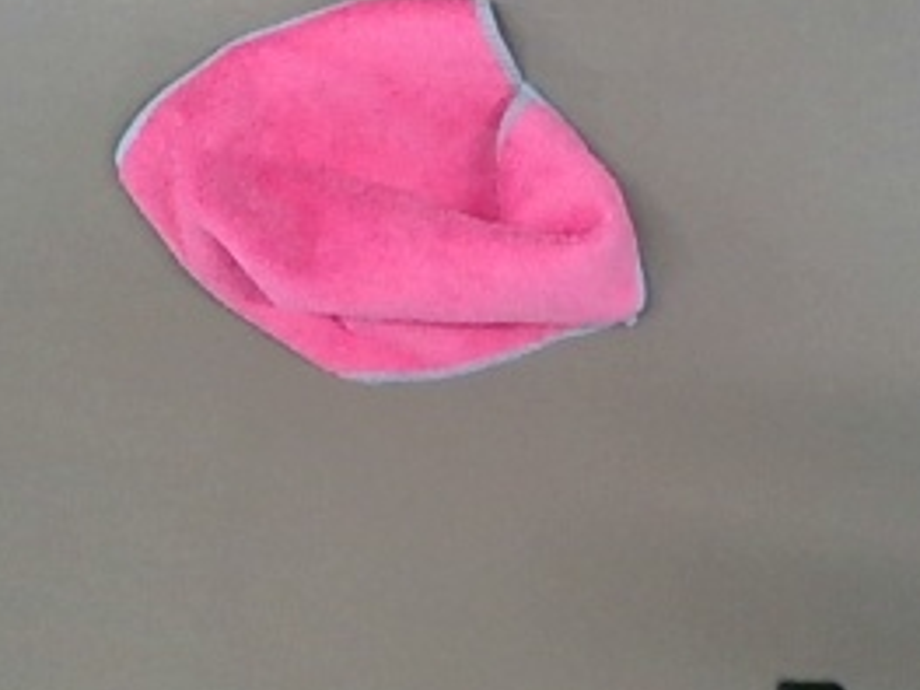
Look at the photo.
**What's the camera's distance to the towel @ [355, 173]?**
55.6 centimetres

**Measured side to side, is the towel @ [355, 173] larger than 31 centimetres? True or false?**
False

